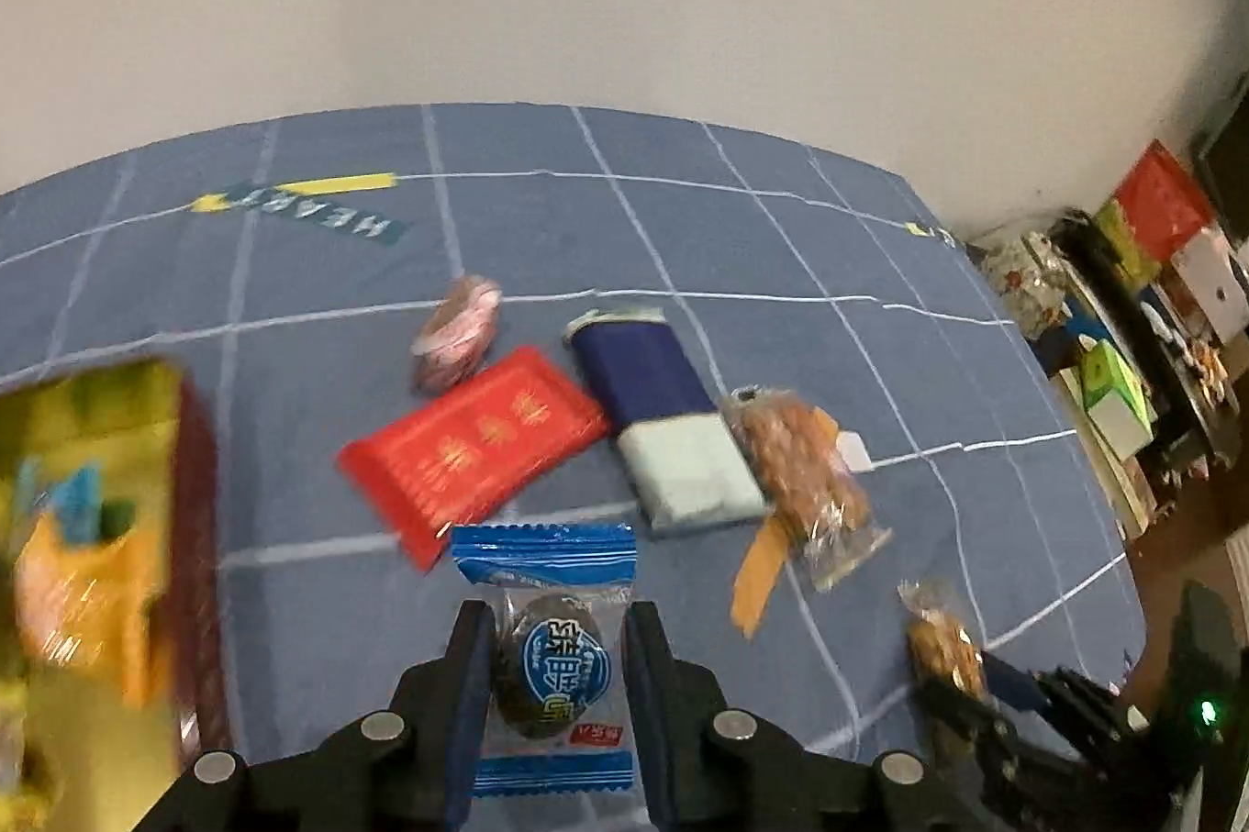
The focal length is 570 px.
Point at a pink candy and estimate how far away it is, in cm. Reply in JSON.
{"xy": [456, 327], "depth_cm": 23.4}
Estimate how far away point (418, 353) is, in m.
0.23
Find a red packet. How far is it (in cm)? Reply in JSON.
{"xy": [475, 445], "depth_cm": 22.8}
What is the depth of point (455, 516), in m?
0.21
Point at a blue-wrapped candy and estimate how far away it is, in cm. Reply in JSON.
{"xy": [551, 660], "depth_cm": 10.8}
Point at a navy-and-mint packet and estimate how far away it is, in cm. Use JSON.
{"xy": [668, 429], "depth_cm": 24.3}
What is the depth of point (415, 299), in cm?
27.7
